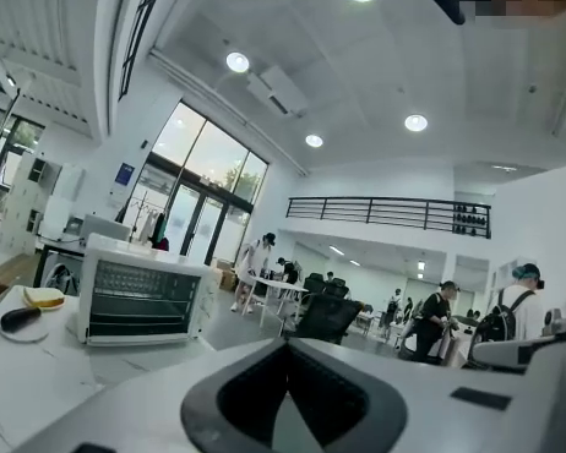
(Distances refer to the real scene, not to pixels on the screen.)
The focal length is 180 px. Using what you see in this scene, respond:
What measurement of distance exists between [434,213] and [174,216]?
21.223ft

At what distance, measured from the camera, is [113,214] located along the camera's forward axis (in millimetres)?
3174

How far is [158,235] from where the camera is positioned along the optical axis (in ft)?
12.271

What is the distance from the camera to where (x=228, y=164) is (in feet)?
17.642

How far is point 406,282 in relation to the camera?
4861 millimetres

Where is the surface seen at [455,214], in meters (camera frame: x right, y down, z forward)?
(4.081, -0.390, 3.499)

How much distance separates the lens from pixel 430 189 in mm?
4026

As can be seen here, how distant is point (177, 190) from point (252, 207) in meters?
2.371

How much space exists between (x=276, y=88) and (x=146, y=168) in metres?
3.568

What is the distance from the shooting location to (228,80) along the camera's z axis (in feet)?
13.268

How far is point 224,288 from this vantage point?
460.1 cm

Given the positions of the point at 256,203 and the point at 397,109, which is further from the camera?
the point at 256,203

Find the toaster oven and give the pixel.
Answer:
(137, 294)

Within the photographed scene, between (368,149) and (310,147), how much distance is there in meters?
1.795

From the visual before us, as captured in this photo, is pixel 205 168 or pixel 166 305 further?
pixel 205 168

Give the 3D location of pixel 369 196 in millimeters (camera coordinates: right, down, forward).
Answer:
(2420, -881, 4962)

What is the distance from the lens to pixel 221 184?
17.177ft

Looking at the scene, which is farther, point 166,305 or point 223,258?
point 223,258
